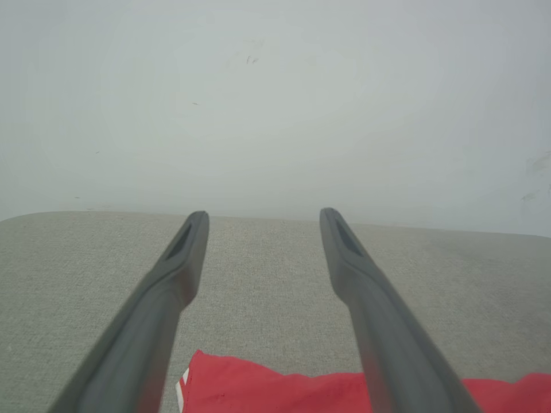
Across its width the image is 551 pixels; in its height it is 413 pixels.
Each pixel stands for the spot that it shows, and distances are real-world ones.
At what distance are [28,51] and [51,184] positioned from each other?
0.275 metres

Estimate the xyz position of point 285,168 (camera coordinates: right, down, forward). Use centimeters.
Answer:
(2.2, -8.7, 63.5)

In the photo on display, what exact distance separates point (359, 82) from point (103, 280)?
0.553 metres

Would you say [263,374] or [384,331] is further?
[263,374]

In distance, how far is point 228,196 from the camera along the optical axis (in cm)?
66.0

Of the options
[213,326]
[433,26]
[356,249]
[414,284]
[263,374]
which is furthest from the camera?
[433,26]

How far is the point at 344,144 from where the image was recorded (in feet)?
2.032

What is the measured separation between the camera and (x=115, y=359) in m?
0.055

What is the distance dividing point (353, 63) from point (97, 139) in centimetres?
54.8

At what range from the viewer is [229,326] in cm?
28.2

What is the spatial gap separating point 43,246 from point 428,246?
0.567 m

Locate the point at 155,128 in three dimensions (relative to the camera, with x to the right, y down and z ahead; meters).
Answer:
(-0.249, -0.162, 0.579)

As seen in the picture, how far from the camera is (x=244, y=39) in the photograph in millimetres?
512

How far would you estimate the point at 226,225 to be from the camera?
0.464 meters

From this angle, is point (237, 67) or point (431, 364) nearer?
point (431, 364)

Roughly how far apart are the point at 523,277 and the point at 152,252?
0.532m

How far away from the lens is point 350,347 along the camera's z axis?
27.2 cm

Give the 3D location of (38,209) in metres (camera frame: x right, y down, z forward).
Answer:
(-0.559, 0.006, 0.650)

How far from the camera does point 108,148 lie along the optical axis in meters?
0.593

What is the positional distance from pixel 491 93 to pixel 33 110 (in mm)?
963

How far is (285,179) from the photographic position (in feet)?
2.128

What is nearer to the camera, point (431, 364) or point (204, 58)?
point (431, 364)

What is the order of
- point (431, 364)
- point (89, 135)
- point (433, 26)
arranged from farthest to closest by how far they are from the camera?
point (89, 135)
point (433, 26)
point (431, 364)
